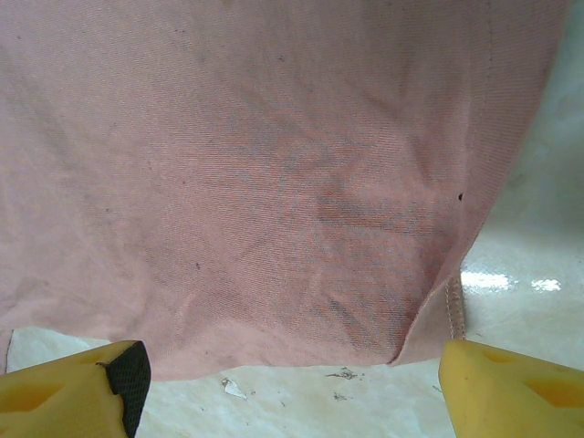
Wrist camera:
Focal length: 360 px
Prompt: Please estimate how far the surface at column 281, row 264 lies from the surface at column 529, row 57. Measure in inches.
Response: 4.3

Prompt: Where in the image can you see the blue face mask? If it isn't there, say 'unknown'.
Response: unknown

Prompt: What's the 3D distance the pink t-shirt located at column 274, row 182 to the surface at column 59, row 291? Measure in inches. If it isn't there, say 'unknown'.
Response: 8.2

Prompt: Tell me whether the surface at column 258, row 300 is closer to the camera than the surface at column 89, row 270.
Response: yes

